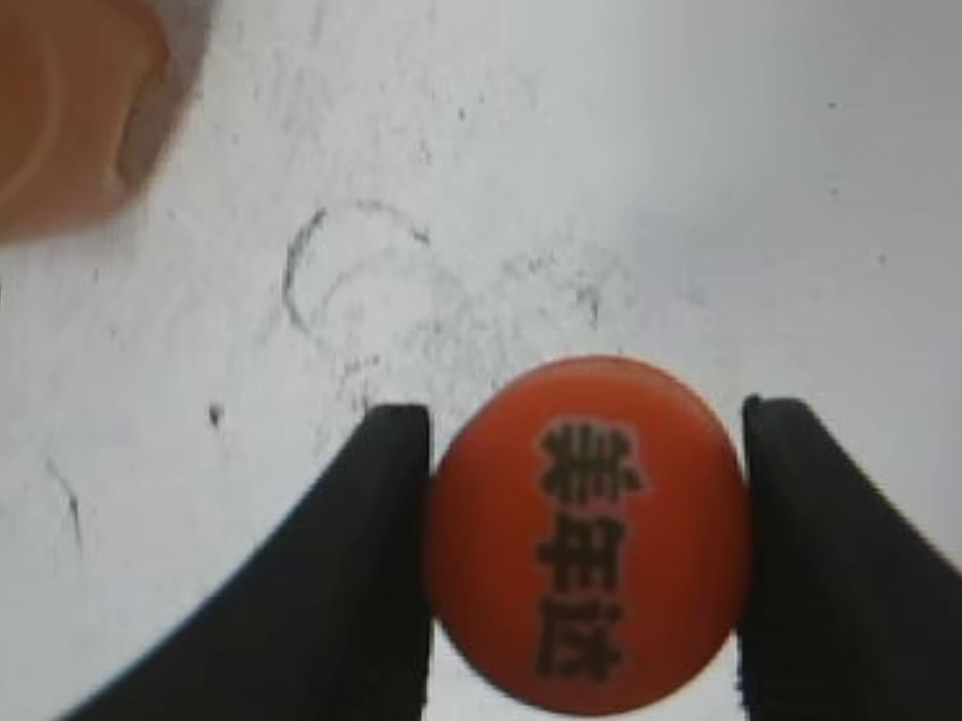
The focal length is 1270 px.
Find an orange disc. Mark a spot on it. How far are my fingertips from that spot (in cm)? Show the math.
Where the fingertips would meet: at (590, 509), depth ≈ 12.1 cm
Orange disc: at (588, 536), depth ≈ 10.8 cm
Forward = object depth - fingertip depth = 10.8 - 12.1 = -1.3 cm
Right of the fingertips ≈ 0.0 cm
Down from the fingertips ≈ 0.0 cm
Straight-line distance = √(forward² + right² + down²) = √((-1.3)² + 0.0² + 0.0²) = 1.3 cm
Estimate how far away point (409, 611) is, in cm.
10.2
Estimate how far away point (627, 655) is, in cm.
10.9
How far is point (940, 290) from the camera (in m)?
0.224
